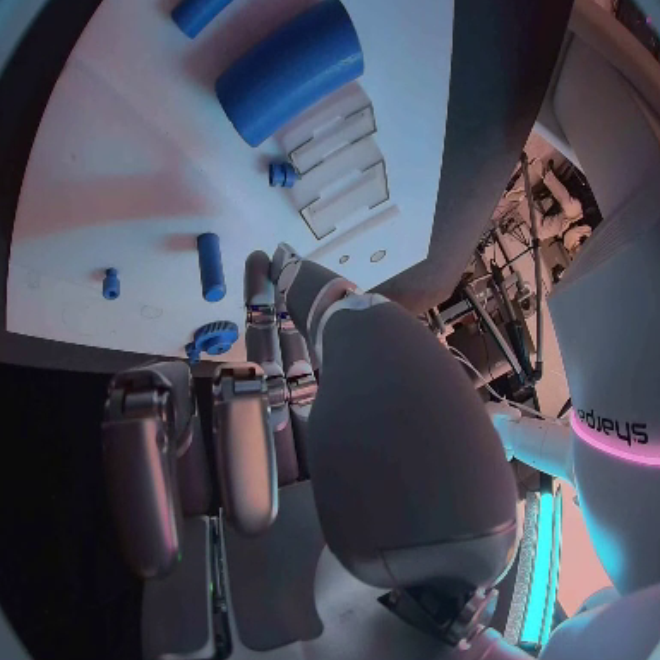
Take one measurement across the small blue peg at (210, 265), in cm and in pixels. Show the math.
Actual size ≈ 4.1 cm
Edge pixels: (206, 233), (215, 303)
Apparent size = √((215 - 206)² + (303 - 233)²) = 71 px
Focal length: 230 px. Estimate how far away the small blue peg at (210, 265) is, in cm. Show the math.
Depth = focal length × actual size / apparent size = 230 × 4.1 / 71 = 13.3 cm
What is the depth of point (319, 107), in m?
0.102
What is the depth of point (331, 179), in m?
0.140
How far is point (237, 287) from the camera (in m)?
0.220
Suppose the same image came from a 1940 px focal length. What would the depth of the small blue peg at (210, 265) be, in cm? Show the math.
Depth = focal length × actual size / apparent size = 1940 × 4.1 / 71 = 112.0 cm
